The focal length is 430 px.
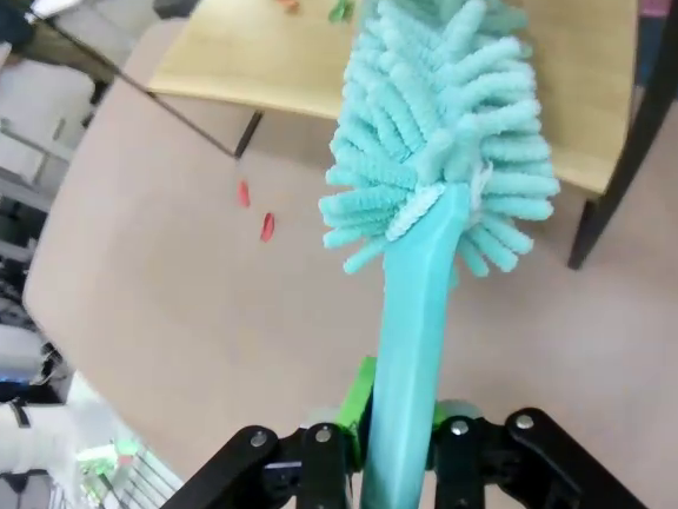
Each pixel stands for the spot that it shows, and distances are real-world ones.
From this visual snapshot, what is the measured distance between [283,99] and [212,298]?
0.843ft

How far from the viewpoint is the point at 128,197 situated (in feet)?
1.832

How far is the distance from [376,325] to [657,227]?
0.273 metres

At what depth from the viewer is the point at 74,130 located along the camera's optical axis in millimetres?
2254

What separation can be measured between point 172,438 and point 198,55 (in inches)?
15.96

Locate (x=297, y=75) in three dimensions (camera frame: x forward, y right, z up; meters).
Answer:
(0.281, -0.029, 0.125)

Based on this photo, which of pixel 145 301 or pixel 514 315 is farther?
pixel 145 301

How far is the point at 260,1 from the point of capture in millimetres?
329

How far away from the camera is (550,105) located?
0.208 m

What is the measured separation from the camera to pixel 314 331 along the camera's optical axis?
40.2 centimetres

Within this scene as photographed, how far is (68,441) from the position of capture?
1.836 ft

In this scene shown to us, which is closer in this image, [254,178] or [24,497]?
[254,178]

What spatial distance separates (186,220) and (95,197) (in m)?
0.221

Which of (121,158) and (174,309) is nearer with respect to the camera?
(174,309)

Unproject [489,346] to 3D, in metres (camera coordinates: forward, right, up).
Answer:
(0.339, 0.126, -0.077)

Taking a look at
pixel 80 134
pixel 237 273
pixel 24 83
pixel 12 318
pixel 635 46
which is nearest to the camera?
pixel 635 46

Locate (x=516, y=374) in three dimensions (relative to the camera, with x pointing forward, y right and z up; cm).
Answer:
(32.5, 14.7, -9.8)

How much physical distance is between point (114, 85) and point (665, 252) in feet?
2.736

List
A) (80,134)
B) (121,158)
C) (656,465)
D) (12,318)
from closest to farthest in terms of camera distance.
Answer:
(656,465) < (121,158) < (12,318) < (80,134)

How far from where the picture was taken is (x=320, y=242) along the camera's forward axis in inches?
16.61

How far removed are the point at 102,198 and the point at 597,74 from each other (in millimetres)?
640

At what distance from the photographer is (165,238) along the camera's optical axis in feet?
1.670

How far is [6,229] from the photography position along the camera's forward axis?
5.650 ft
